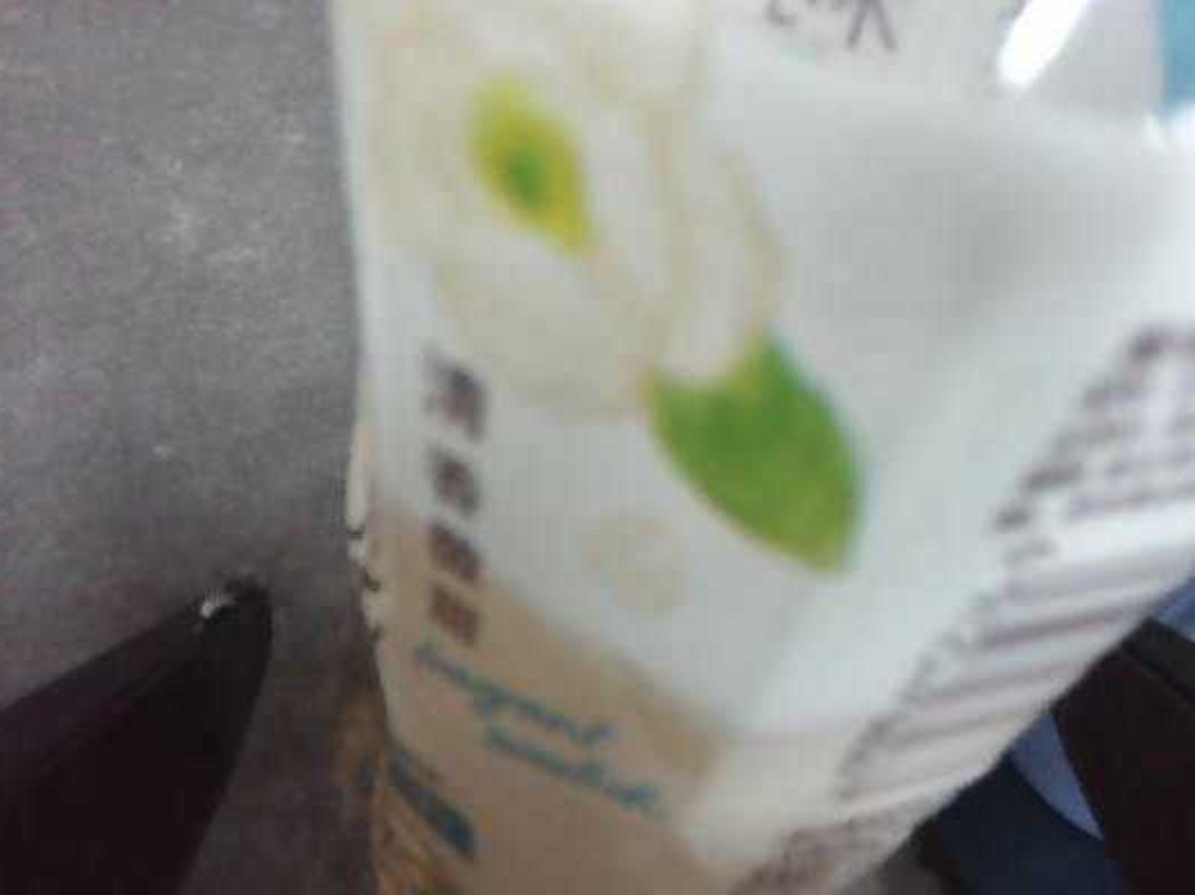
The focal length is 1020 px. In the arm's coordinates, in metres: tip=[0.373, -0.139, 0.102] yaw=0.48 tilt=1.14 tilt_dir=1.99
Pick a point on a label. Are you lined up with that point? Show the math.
Label: pixel (817, 379)
Going straight down, the gripper lands at: (661, 602)
Offset right in the picture: about 0.006 m
Offset up in the picture: about -0.010 m (measured in the arm's xy plane; from this camera angle, the point appears above the landing spot)
Picture right, in the arm's axes = (cos(yaw), sin(yaw)) = (cos(0.48), sin(0.48)) = (0.887, 0.462)
Picture up, in the arm's axes = (-sin(yaw), cos(yaw)) = (-0.462, 0.887)
Move = offset right * picture right + offset up * picture up = 0.006 * (0.887, 0.462) + (-0.010) * (-0.462, 0.887) = (0.010, -0.006) m
Target = tip + move = (0.373, -0.139) + (0.010, -0.006) = (0.383, -0.145) m
Distance to move = sqrt(0.010^2 + (-0.006)^2) = 0.012 m
Lined up (within 0.02 m)? 0.012 < 0.02, so yes
